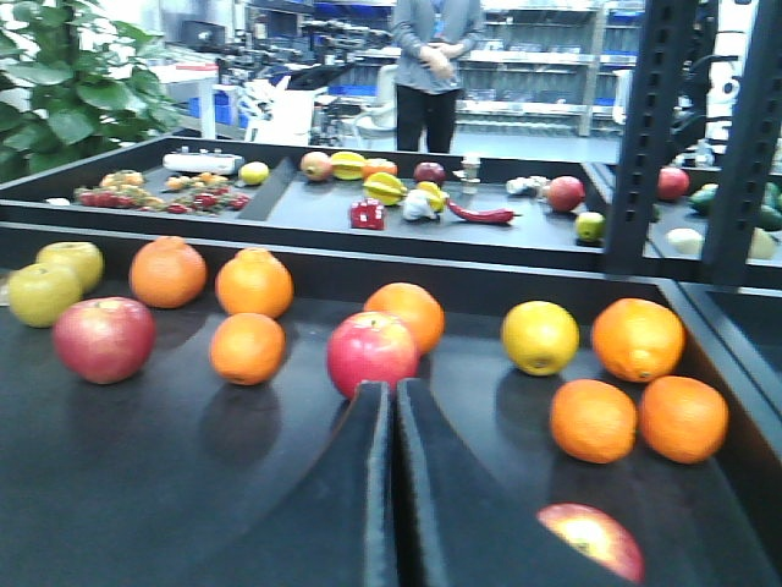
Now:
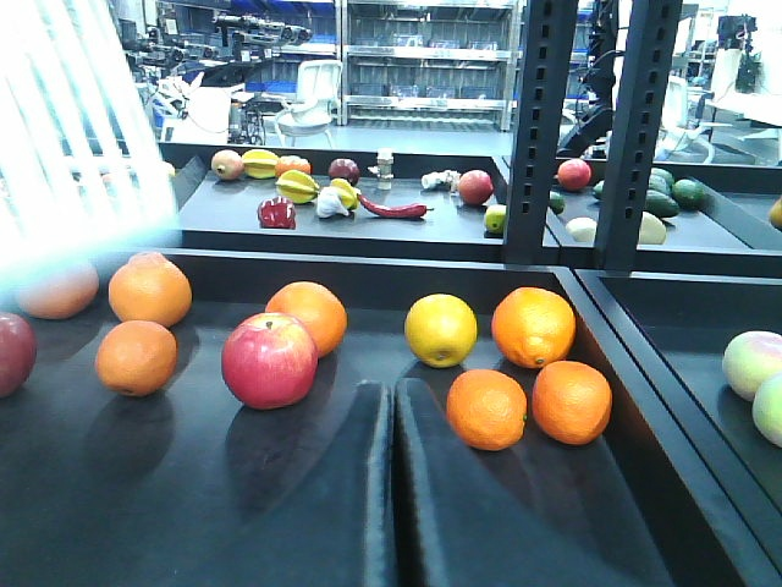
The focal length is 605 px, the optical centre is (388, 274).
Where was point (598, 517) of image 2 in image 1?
[713, 540]
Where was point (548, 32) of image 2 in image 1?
[665, 37]
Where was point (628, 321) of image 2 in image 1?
[742, 339]
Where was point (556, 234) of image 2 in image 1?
[657, 244]
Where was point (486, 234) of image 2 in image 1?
[578, 242]
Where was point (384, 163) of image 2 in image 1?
[470, 167]
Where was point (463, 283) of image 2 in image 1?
[559, 291]
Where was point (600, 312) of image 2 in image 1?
[710, 328]
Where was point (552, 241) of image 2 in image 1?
[653, 252]
